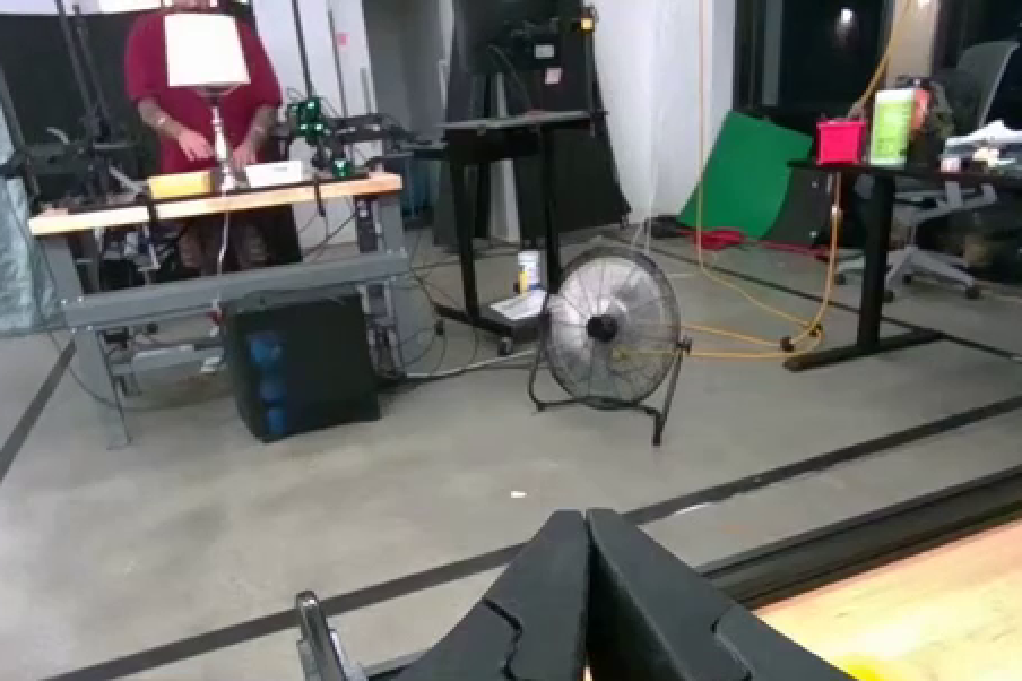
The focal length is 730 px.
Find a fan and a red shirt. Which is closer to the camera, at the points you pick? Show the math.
Fan: pixel (611, 340), depth ≈ 232.1 cm
Red shirt: pixel (179, 100), depth ≈ 256.2 cm
Comparison: 232.1 < 256.2
Answer: fan
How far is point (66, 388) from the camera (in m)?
3.228
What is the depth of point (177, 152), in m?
2.629
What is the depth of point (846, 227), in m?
3.228
